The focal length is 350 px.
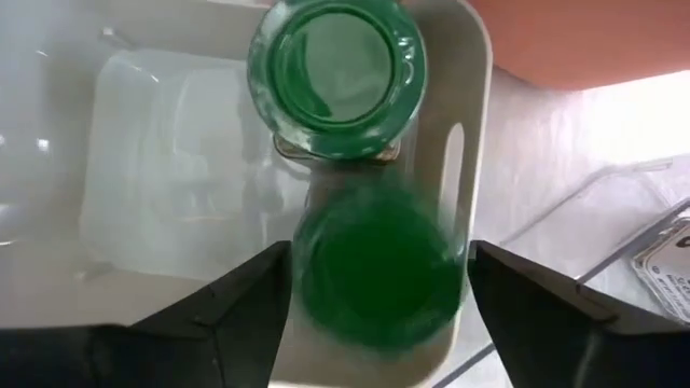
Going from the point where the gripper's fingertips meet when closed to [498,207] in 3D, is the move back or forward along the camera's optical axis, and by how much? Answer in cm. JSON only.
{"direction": "forward", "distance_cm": 8.6}

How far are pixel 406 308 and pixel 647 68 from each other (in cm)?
12.3

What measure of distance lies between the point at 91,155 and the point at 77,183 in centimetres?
1.8

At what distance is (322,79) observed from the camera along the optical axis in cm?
8.0

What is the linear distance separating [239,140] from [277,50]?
120 mm

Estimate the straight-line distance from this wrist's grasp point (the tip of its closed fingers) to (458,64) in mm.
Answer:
72

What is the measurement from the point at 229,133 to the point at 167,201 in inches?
2.01

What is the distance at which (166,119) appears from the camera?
191 millimetres

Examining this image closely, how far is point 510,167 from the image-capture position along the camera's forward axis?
19.5 centimetres

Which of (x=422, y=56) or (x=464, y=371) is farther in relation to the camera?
(x=464, y=371)

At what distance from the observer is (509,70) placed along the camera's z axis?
18.1 centimetres

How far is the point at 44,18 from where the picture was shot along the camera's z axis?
0.499 ft

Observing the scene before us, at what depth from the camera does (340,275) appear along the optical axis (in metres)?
0.09

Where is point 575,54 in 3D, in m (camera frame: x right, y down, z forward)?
(0.085, -0.054, 0.134)

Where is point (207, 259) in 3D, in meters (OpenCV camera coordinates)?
(-0.082, 0.036, 0.193)

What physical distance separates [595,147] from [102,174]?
0.28 m

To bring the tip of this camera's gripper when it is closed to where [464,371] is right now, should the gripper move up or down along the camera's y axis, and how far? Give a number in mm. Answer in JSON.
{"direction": "down", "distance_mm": 81}

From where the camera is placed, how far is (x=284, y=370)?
12.0 cm

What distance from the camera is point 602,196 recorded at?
0.641 ft

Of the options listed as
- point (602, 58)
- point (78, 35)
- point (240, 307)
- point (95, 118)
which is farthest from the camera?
point (95, 118)

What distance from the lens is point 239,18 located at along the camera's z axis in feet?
0.49

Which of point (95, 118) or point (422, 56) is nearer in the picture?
point (422, 56)

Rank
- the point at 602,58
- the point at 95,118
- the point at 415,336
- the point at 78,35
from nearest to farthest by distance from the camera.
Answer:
the point at 415,336
the point at 602,58
the point at 78,35
the point at 95,118

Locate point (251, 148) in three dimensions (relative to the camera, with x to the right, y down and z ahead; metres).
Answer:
(-0.057, -0.026, 0.192)

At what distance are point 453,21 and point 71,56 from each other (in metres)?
0.18

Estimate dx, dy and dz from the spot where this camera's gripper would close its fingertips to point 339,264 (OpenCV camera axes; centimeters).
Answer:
(-1.5, -0.1, -1.9)

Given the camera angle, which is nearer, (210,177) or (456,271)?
(456,271)
